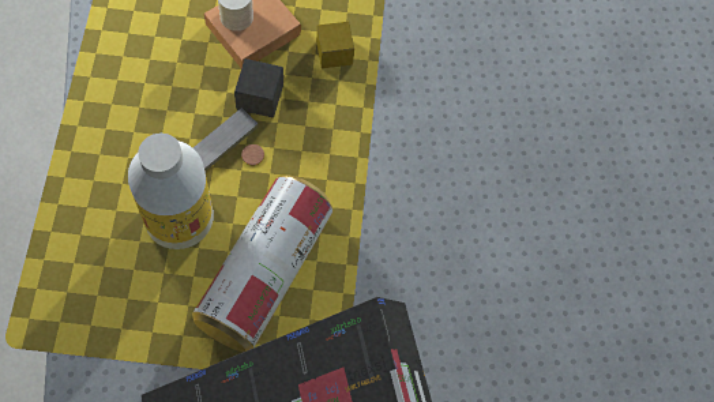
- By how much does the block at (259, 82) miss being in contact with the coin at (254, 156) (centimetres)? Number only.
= 2.9
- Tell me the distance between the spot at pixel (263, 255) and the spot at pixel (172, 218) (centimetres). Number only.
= 7.4
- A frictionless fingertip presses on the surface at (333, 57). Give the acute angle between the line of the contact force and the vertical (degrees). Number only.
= 89
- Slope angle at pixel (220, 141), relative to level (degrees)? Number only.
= 0
